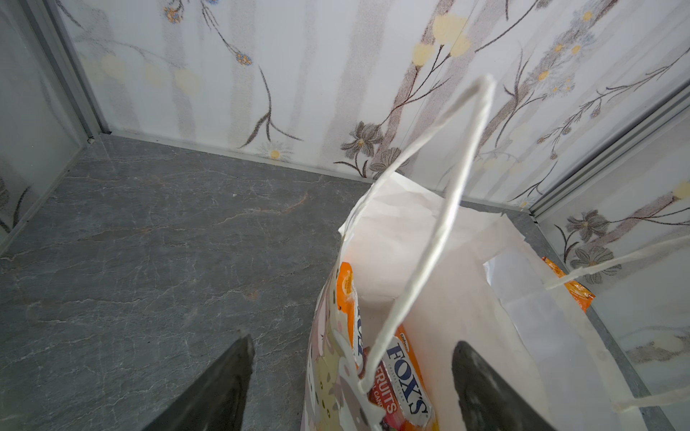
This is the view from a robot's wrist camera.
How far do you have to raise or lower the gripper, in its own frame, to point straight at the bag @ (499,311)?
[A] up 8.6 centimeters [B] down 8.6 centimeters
[B]
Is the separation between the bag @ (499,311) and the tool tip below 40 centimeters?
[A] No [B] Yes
[B]
